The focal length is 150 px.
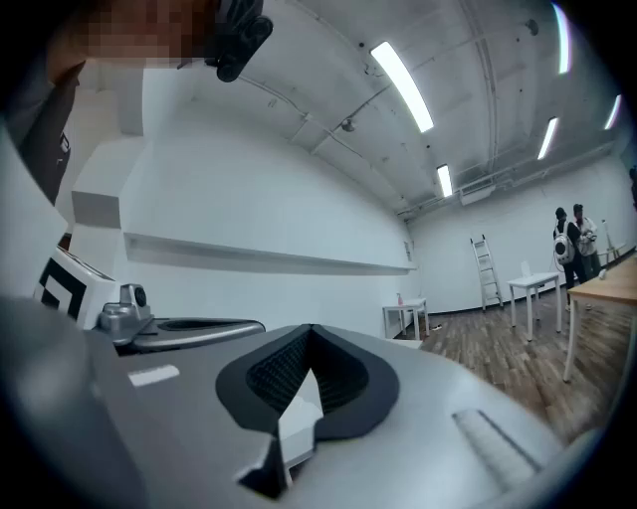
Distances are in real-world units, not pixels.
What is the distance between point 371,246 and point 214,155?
94.01 inches

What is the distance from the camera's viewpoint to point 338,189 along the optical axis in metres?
2.21

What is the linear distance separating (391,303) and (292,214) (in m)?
2.47

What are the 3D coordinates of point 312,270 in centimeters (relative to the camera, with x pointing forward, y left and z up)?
(165.5, 5.0, -21.7)

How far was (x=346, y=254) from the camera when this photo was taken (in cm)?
189.7

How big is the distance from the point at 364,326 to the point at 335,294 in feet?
2.46

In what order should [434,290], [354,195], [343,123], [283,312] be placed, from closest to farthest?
[283,312] < [343,123] < [354,195] < [434,290]

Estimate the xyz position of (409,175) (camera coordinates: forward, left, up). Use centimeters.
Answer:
(281.0, -206.0, 168.5)

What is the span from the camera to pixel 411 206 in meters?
3.76

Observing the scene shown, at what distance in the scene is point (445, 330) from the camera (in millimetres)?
2267

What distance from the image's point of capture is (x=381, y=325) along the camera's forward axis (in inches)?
89.77

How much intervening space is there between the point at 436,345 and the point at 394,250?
2011 millimetres

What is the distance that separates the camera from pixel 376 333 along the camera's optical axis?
215.6 centimetres

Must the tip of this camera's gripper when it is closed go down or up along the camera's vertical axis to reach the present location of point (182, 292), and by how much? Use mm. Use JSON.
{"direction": "down", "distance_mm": 241}

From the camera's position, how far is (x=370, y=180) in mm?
2759

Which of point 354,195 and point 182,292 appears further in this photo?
point 354,195

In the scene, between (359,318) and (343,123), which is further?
(359,318)

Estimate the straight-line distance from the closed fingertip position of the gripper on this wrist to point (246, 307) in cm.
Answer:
122.6

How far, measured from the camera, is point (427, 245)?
390.3 cm

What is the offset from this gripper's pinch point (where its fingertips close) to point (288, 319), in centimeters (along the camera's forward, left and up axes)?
(121.4, 25.8, -58.6)

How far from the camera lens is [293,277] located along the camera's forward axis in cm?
147.6

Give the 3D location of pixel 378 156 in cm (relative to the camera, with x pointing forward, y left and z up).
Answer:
(238.5, -114.6, 175.1)

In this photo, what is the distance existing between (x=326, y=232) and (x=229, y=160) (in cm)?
125.8

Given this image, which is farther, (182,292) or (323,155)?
(323,155)

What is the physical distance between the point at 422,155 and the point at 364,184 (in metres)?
1.33

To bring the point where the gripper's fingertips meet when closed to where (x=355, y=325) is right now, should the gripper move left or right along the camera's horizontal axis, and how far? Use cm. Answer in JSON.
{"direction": "right", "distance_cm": 54.0}

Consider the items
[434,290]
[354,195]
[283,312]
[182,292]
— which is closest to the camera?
[182,292]
